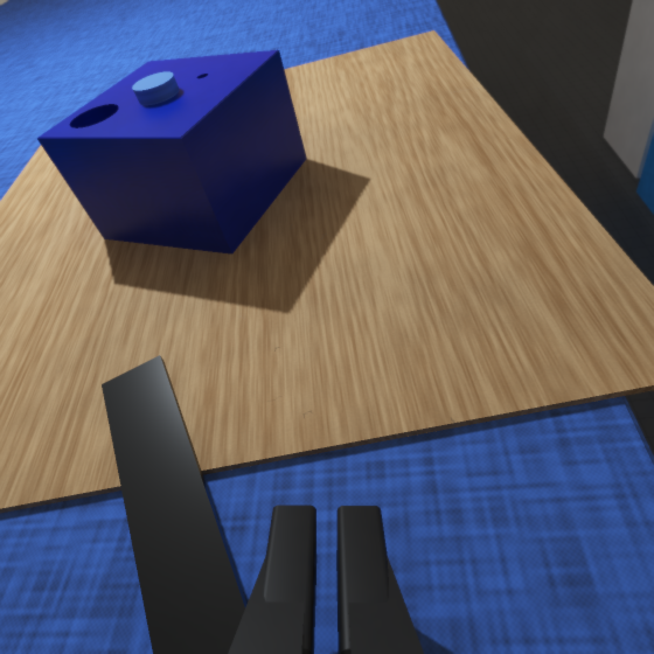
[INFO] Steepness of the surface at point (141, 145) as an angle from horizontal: 90 degrees
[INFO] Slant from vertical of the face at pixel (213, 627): 90 degrees
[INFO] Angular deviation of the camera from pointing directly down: 44 degrees
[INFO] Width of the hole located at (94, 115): 2.4 cm
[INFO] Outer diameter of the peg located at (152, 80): 2.0 cm
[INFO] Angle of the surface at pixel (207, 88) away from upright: 90 degrees
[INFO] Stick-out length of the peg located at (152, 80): 0.7 cm
